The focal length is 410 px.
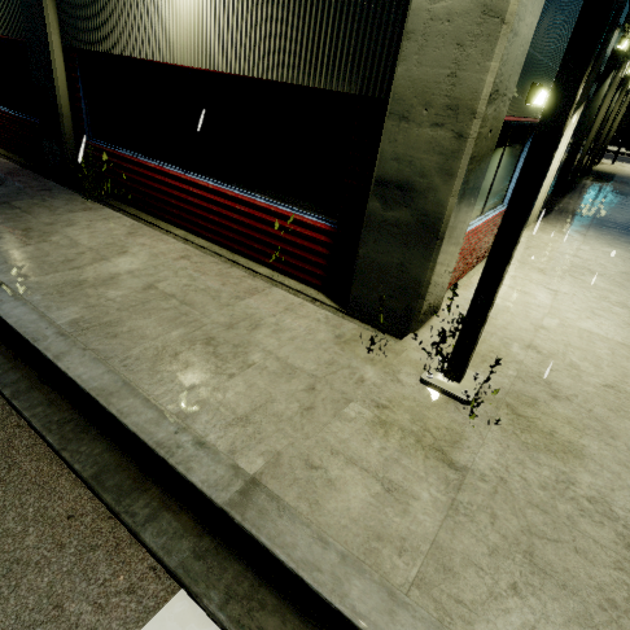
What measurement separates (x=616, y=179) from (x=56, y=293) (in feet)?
87.6

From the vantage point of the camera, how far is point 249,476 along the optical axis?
301 centimetres

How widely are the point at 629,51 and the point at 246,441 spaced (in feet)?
63.2

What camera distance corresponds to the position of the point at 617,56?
13.5m

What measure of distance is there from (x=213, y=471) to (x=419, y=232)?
3278 mm

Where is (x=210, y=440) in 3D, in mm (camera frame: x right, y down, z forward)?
(-834, 993, 3273)

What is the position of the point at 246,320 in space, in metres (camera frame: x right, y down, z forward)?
(-0.81, 0.07, 4.88)

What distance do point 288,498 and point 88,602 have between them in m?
1.32

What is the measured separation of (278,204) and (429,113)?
2.54 m

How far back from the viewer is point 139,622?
2.38 m

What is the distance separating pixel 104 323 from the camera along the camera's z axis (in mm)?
4415

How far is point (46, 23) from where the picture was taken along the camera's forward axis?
24.2ft

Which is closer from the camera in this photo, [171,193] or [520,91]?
[520,91]

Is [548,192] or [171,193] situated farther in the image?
[548,192]

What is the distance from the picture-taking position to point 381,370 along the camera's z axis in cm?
443

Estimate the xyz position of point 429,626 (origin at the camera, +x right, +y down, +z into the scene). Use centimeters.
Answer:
(64, 174, 235)

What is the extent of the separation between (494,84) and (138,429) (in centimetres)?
438

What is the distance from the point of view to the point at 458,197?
14.5 feet

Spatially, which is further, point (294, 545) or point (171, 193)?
point (171, 193)

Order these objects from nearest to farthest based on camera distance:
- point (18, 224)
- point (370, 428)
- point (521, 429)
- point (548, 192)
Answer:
point (370, 428) → point (521, 429) → point (18, 224) → point (548, 192)

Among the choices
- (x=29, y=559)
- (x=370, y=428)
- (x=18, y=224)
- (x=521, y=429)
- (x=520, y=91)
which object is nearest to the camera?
(x=29, y=559)

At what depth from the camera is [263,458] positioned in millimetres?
3200

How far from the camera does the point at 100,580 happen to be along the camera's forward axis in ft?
8.32
